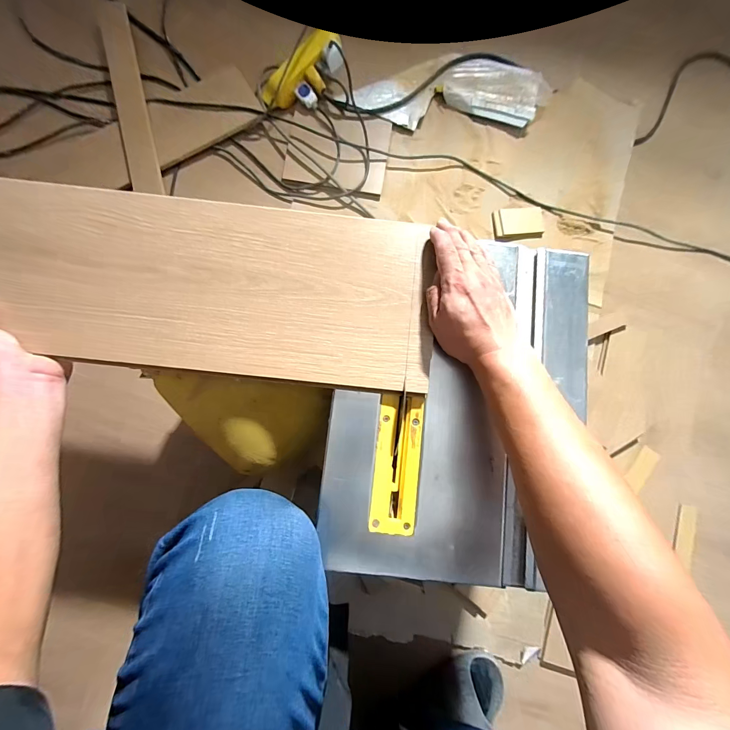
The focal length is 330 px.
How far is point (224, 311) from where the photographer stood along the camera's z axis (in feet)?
1.229

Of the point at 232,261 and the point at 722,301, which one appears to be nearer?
the point at 232,261

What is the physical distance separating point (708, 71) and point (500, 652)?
142.6cm

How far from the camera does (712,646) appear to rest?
185mm

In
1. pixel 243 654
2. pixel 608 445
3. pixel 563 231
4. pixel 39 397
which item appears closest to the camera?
pixel 243 654

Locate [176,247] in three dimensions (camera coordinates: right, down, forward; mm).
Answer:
(-224, -139, 388)

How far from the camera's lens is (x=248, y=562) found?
0.255 metres

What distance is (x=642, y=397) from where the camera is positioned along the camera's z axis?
67.6cm

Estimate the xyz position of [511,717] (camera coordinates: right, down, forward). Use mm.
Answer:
(270, 652, 604)

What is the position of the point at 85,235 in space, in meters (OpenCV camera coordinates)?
(-0.327, -0.151, 0.383)

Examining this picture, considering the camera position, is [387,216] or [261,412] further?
[387,216]

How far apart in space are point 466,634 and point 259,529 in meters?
0.559

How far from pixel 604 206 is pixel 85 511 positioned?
1.191 metres

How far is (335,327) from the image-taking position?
375 mm

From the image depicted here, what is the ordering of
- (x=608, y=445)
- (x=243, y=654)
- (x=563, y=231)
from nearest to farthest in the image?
1. (x=243, y=654)
2. (x=608, y=445)
3. (x=563, y=231)

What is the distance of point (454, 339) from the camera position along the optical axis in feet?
1.143

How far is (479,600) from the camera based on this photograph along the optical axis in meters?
0.611

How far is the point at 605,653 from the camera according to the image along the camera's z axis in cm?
21.3

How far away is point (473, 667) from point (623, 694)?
0.515 metres

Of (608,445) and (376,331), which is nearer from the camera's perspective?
(376,331)

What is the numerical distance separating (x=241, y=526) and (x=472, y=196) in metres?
0.763

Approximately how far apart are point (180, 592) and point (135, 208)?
40.5 cm

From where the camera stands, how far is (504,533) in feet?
1.179
